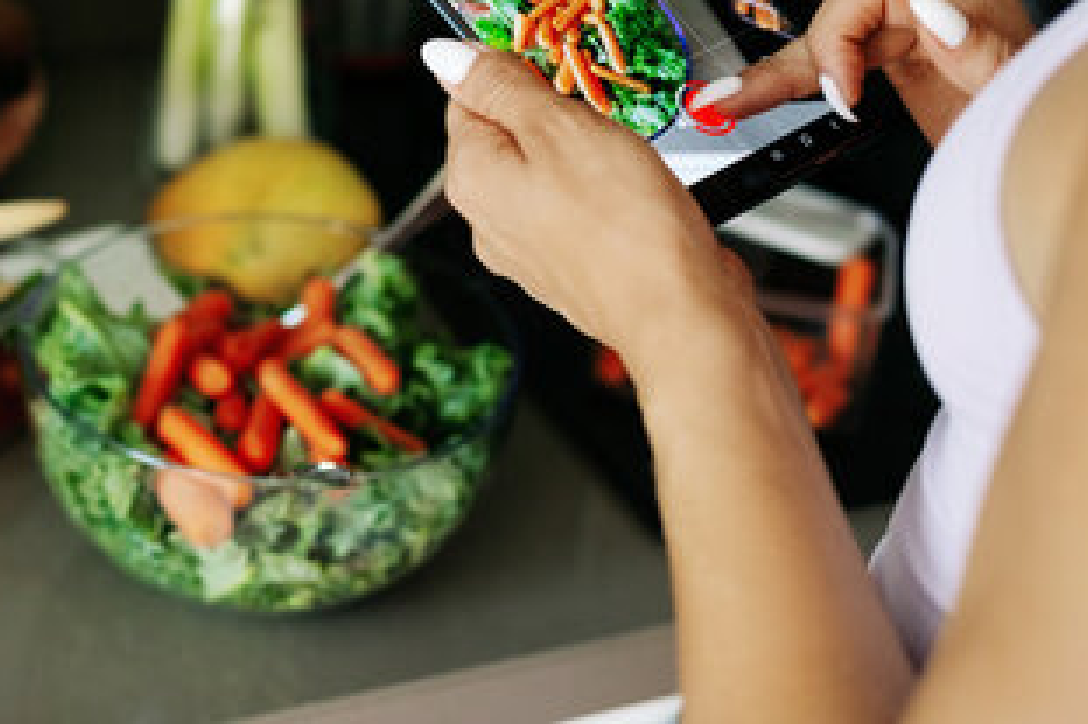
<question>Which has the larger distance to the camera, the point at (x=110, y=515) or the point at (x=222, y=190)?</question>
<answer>point at (x=222, y=190)</answer>
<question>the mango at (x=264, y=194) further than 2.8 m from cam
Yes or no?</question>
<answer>No</answer>
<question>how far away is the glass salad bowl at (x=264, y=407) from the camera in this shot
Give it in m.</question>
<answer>1.36</answer>
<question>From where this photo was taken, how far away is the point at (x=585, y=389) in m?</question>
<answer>1.51</answer>
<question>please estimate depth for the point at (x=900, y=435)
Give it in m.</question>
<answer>1.48</answer>
